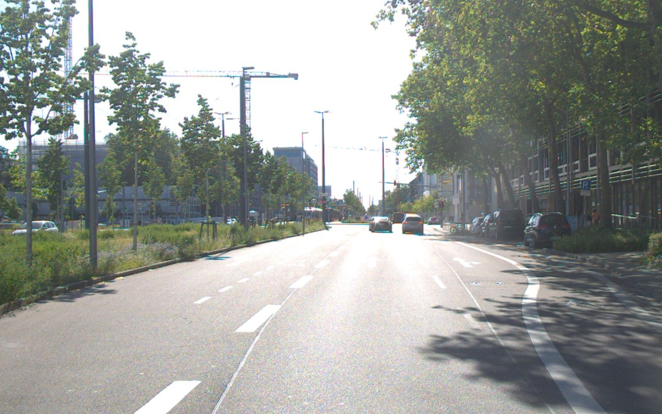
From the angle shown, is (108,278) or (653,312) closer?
(653,312)

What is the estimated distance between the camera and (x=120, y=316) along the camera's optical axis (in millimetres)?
11550

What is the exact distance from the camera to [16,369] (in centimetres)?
774

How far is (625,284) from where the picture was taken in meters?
16.3

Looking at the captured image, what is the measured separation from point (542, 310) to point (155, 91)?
14.6 m

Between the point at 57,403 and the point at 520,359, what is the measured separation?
4.56m

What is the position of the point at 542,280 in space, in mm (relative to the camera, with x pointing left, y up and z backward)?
(-4846, -1616, -16953)

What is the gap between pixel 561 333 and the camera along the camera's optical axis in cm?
978

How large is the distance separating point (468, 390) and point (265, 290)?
29.4 ft

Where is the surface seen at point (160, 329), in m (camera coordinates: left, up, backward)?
(2.28, -1.57, -10.24)

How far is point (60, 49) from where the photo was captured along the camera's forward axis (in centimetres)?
1550

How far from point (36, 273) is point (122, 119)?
31.0ft

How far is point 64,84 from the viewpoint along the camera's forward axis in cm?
1546

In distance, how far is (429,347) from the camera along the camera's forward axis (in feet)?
28.6

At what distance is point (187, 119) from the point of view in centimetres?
3288

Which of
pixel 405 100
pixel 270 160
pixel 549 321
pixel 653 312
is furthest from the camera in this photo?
pixel 405 100

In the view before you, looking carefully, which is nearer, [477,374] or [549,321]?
[477,374]

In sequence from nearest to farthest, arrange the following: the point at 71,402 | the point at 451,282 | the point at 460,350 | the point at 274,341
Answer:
the point at 71,402, the point at 460,350, the point at 274,341, the point at 451,282

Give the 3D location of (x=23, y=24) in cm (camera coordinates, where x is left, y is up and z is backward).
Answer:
(583, 330, -1477)

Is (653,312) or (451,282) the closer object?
(653,312)

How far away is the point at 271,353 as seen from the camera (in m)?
8.49

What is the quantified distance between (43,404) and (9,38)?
10317 millimetres

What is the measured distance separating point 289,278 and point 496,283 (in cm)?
489
